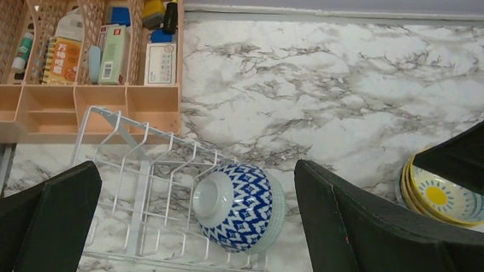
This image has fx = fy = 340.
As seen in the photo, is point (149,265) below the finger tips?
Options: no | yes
yes
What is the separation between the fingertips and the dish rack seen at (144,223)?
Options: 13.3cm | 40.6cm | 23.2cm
40.6cm
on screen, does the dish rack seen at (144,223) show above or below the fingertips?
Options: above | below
below
